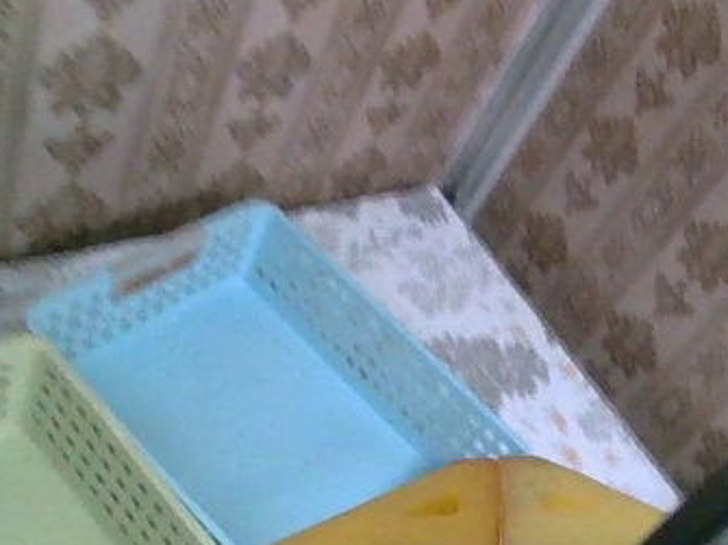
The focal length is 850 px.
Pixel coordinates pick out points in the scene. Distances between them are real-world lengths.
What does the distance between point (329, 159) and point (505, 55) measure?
0.664ft

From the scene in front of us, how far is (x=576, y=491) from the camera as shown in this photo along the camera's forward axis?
8.2cm

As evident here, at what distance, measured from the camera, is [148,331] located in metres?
0.660

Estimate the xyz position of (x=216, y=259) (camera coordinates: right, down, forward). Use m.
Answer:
(-0.111, -0.011, 0.674)

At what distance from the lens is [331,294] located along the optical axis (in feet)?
2.197

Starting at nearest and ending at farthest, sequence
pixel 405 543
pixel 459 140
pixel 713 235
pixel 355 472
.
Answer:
1. pixel 405 543
2. pixel 355 472
3. pixel 713 235
4. pixel 459 140

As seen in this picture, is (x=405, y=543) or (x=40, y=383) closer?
(x=405, y=543)

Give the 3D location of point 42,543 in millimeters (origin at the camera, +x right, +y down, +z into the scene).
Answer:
(-185, 157, 540)

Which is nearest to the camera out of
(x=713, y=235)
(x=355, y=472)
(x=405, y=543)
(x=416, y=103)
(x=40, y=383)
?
(x=405, y=543)

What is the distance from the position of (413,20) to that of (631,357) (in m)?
0.390

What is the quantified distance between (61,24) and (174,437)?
28.2 centimetres

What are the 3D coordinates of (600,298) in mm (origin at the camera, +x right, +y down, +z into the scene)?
(239, 27, 838)

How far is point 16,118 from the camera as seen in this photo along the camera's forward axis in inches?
22.96

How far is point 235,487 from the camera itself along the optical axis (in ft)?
1.992

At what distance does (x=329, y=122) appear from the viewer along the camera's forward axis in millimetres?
759

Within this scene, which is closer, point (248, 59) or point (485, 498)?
point (485, 498)

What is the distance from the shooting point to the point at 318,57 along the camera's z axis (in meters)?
0.685

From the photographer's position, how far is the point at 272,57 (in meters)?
0.659

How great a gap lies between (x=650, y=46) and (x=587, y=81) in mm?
80

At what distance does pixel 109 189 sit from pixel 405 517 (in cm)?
64.2

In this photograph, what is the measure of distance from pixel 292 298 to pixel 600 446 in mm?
302

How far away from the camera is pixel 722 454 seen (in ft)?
2.500

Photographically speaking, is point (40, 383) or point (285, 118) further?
point (285, 118)
